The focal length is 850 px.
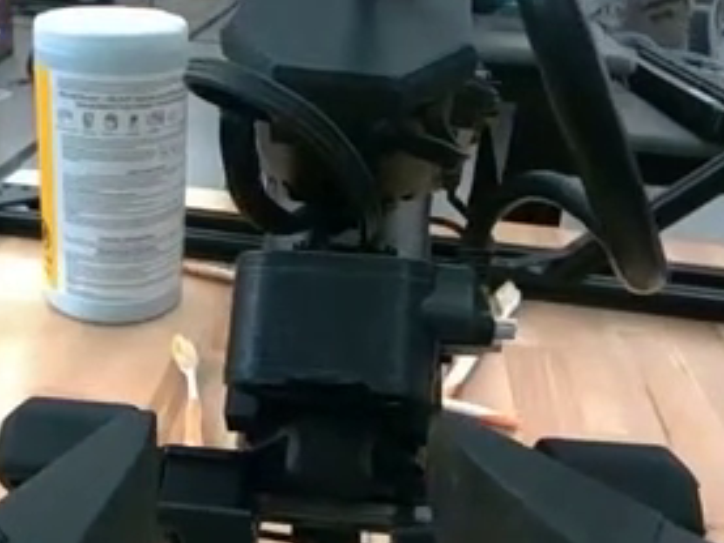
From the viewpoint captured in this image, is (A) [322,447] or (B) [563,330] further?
(B) [563,330]

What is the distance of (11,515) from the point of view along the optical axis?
7.0cm

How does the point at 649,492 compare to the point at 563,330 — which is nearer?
the point at 649,492

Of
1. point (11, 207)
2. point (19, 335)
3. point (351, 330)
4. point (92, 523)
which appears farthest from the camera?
point (11, 207)

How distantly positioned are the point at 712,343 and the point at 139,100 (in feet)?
1.495

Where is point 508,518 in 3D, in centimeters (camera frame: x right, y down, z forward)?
(1.4, 2.4, 8.5)

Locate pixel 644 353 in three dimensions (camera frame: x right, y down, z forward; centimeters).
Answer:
(19.8, 6.0, 64.7)

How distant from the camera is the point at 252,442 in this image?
212mm

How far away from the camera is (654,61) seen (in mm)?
1130

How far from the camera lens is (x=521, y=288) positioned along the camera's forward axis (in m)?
0.715

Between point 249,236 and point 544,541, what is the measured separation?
664 millimetres

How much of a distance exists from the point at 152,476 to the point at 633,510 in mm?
50

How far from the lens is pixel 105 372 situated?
0.527 m

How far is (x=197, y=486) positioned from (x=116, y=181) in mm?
384

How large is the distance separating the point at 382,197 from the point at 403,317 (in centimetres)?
3.9

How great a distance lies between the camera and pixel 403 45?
8.26 inches

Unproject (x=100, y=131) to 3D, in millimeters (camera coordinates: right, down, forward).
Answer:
(-170, -91, 533)

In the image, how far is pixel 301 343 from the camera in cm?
19.6

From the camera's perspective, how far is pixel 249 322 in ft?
0.659

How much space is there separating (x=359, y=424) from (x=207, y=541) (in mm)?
46

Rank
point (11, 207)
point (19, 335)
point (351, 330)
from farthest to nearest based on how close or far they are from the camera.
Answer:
point (11, 207) → point (19, 335) → point (351, 330)

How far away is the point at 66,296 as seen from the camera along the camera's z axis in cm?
58.2

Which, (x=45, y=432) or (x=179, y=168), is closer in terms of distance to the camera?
(x=45, y=432)
